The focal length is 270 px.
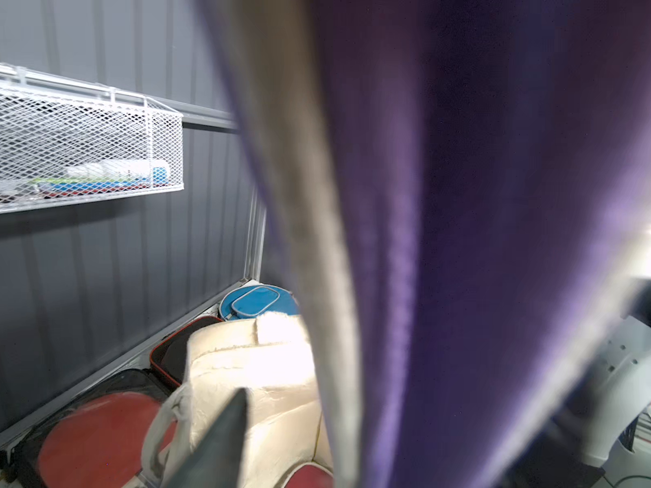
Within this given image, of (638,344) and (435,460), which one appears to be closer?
(435,460)

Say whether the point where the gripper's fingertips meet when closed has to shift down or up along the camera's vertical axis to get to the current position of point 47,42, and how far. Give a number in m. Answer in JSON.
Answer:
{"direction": "up", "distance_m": 0.282}

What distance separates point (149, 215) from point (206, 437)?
56.8 centimetres

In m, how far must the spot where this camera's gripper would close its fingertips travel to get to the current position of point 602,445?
0.456

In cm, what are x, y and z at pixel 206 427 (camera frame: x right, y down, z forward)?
(-9.4, 13.5, 21.4)

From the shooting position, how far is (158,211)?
0.546m

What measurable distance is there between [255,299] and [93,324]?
339mm

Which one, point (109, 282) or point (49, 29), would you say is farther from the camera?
point (109, 282)

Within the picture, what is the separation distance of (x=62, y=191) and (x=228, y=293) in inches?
18.94

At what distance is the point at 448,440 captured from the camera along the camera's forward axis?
0.069 meters

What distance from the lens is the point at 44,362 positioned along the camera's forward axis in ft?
1.409

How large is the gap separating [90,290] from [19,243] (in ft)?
0.416

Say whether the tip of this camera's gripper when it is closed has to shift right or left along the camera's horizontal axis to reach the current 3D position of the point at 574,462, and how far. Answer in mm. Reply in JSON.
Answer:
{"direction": "right", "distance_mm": 322}

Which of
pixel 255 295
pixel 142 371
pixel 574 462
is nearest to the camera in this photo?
pixel 574 462

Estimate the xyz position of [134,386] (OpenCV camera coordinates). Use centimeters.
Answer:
(-32.6, 22.8, 46.1)

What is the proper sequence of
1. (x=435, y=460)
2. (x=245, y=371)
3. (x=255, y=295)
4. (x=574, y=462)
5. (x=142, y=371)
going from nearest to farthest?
(x=435, y=460) < (x=245, y=371) < (x=574, y=462) < (x=142, y=371) < (x=255, y=295)

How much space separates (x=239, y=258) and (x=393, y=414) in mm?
848

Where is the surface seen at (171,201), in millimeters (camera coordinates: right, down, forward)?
(-322, -83, 567)

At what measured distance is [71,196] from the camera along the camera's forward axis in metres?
0.305

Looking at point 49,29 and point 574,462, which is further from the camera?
point 574,462

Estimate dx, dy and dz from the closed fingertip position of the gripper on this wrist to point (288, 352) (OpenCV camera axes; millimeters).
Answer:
(-39, 62, 205)

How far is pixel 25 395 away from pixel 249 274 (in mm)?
562

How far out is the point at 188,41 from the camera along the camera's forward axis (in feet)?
1.617

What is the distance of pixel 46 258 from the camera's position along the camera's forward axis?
394 millimetres

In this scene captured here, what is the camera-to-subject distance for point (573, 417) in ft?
1.217

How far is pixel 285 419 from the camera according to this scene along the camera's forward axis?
0.335 meters

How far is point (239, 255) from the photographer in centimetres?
85.4
